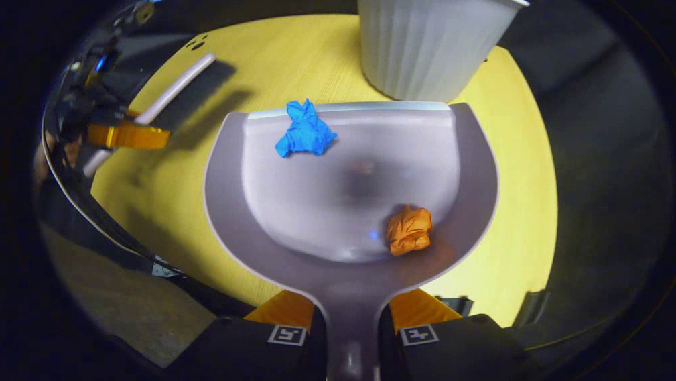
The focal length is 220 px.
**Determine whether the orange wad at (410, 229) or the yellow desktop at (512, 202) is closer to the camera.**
The orange wad

